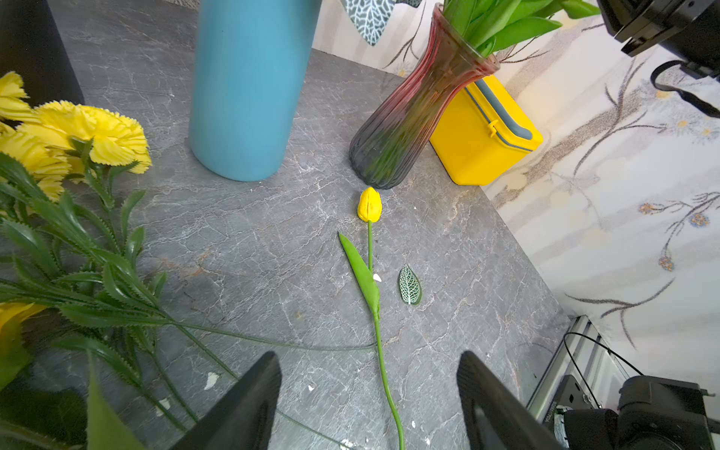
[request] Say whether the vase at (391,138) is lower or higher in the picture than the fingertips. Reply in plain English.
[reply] In the picture, the vase at (391,138) appears higher than the fingertips.
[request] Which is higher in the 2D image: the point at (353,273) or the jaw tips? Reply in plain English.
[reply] In the 2D image, the point at (353,273) appears higher than the jaw tips.
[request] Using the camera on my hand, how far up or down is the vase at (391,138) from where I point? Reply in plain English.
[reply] Target offset 29 millimetres up.
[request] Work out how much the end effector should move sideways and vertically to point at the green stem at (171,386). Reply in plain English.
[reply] 136 millimetres to the left and 87 millimetres down to line up with the green stem at (171,386).
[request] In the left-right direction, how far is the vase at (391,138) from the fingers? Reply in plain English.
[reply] Close to 35 millimetres to the right.
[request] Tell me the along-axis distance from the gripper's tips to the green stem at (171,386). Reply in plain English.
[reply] 46 millimetres along the approach axis.
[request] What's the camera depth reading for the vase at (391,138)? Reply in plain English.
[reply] About 344 millimetres.
